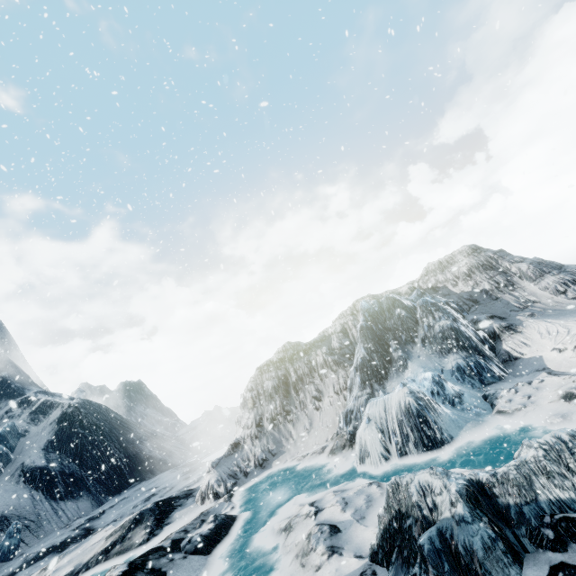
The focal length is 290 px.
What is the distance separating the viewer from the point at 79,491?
946 inches

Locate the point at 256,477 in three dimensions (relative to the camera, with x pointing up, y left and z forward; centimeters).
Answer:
(-823, 139, 1251)

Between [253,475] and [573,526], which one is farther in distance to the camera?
[253,475]

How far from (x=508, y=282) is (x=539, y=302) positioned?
1.71 metres

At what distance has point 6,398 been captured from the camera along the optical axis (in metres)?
35.9

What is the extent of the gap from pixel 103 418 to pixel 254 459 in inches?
1047

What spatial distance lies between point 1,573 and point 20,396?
2853 cm

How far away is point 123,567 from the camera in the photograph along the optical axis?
23.2 ft

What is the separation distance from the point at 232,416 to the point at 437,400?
1473 inches

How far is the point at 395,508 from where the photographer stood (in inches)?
173

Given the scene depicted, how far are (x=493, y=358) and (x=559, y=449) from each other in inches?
334

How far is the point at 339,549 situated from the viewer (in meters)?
5.23

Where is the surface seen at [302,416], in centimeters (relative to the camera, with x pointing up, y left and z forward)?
(-673, -78, 1511)

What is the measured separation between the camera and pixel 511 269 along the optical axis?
1462cm

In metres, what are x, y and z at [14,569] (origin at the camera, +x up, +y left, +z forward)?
(-14.54, 14.12, 14.89)

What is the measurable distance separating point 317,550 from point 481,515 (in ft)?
11.2

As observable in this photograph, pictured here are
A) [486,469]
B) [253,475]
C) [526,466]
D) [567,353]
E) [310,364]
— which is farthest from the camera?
[310,364]

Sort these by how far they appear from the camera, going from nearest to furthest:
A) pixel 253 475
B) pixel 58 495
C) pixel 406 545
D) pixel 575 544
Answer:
pixel 575 544 < pixel 406 545 < pixel 253 475 < pixel 58 495

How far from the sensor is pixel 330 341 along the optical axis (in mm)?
18891

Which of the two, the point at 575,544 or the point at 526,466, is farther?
the point at 526,466

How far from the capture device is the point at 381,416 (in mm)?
9141

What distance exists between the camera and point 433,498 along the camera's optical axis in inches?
155

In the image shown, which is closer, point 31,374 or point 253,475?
point 253,475
